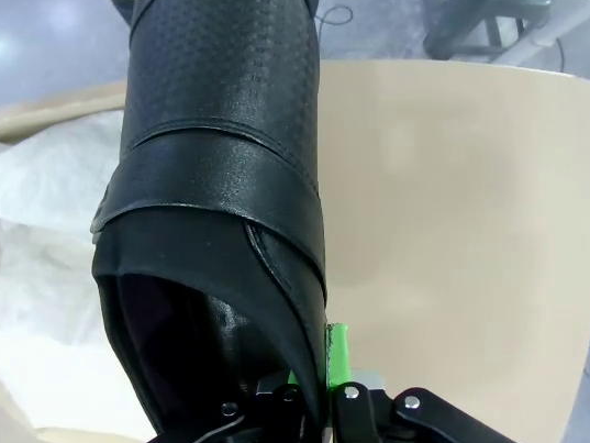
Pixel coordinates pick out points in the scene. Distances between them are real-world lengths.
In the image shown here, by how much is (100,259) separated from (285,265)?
4.7 cm

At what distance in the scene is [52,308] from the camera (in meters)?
0.302

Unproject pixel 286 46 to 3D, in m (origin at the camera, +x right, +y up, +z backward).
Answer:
(-0.003, 0.055, -0.118)

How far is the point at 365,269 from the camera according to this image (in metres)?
0.395

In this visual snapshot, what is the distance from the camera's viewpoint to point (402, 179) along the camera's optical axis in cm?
38.1

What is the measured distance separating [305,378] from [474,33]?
135.2 cm

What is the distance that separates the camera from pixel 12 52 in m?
1.391

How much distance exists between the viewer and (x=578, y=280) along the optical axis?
0.374m

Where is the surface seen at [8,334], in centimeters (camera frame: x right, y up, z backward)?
(-28.6, -11.2, -31.2)

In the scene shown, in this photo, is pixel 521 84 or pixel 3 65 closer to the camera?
pixel 521 84

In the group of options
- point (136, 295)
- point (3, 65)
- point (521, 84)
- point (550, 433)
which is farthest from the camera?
point (3, 65)

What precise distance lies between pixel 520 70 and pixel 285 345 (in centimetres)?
40.5

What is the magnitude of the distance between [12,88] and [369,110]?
177.5cm

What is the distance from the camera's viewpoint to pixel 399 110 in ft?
1.223

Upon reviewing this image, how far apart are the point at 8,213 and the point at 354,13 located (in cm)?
117.0

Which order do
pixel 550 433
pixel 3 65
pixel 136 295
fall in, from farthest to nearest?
1. pixel 3 65
2. pixel 550 433
3. pixel 136 295

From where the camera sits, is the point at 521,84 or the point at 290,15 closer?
the point at 290,15

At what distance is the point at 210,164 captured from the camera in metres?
0.096

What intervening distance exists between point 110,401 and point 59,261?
0.160 metres

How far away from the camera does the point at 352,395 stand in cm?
10.0

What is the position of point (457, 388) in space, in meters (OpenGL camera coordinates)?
(0.187, -0.190, -0.402)

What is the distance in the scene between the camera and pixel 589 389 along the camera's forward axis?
1242 millimetres

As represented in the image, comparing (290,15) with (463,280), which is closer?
(290,15)
